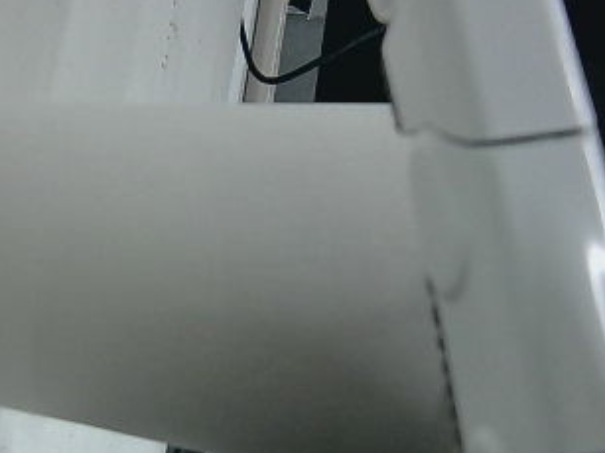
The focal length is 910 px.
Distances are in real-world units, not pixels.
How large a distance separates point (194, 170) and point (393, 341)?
0.04 metres

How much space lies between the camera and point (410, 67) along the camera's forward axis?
9.5cm

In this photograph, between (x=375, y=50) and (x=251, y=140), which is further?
(x=375, y=50)

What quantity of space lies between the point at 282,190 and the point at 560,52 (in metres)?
0.05

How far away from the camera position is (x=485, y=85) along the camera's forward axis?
88 millimetres

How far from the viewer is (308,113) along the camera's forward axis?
0.476 feet

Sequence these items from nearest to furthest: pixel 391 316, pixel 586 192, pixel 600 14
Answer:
pixel 586 192 < pixel 391 316 < pixel 600 14

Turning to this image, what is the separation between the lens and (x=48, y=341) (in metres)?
0.14

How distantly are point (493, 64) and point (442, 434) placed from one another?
5.8 centimetres

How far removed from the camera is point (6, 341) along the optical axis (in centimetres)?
14.8

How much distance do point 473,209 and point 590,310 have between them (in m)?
0.01

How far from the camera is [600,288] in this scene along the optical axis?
80mm

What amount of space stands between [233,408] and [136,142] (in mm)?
45

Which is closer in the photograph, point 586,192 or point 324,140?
point 586,192

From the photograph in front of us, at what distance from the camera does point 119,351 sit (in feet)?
0.46

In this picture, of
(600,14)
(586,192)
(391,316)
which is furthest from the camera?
(600,14)

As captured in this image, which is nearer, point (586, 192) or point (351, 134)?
point (586, 192)

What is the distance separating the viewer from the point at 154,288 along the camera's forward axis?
5.23 inches

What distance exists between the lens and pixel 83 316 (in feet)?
0.46

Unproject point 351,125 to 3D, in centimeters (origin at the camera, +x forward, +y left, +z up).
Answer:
(14.1, -0.7, 1.5)

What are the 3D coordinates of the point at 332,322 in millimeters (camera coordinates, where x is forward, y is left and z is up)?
(127, -4, -13)

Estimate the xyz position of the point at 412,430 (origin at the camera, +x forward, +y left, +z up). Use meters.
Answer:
(0.127, -0.015, -0.028)
